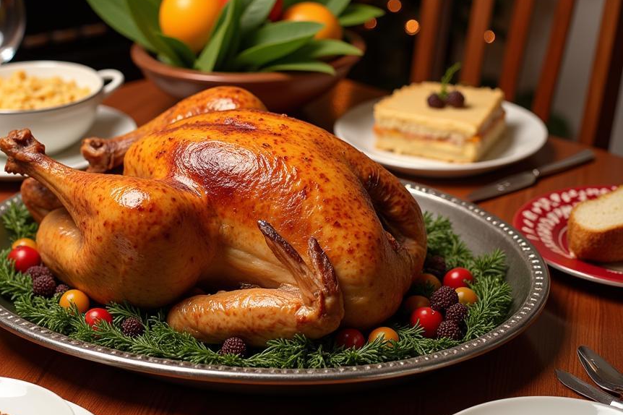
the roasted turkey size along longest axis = 0.3 metres
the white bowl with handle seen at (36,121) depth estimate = 1.5 metres
